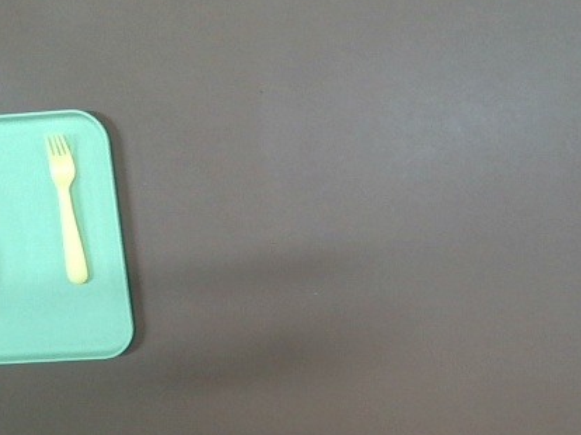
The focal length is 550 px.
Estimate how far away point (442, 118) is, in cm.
55.0
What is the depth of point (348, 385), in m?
0.601
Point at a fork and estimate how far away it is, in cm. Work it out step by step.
Pixel: (61, 160)
Endpoints: (56, 134), (80, 282)
Apparent size = √((80 - 56)² + (282 - 134)²) = 150 px
Actual size ≈ 15.7 cm
Distance from the camera = focal length × actual size / apparent size = 550 × 15.7 / 150 = 57.6 cm
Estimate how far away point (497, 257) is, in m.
0.572
